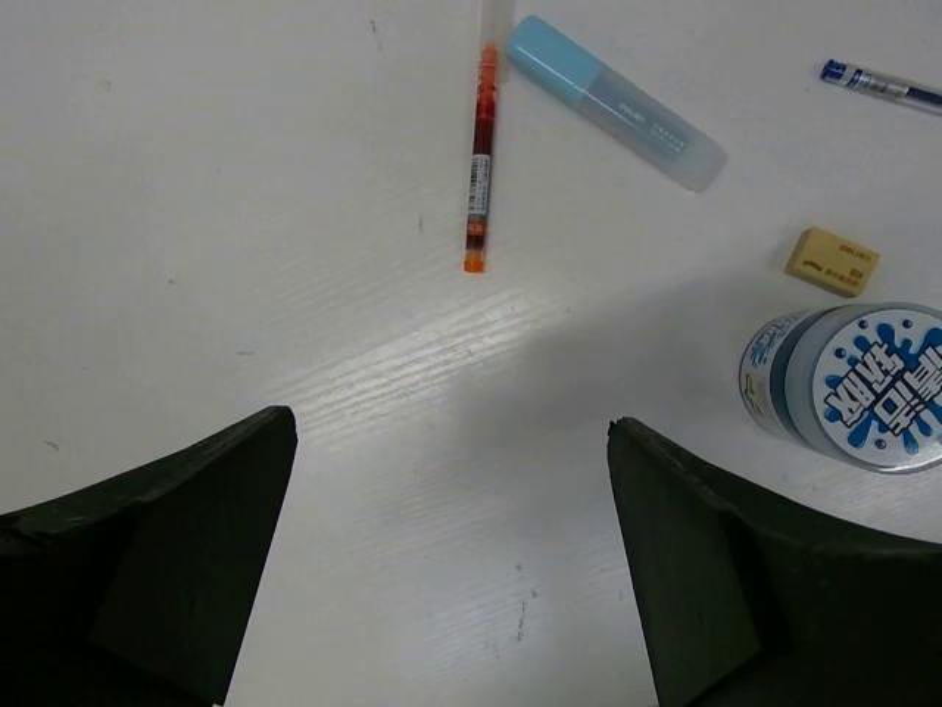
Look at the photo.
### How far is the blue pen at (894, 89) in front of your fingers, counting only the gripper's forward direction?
7.3 in.

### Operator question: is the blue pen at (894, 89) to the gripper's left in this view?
No.

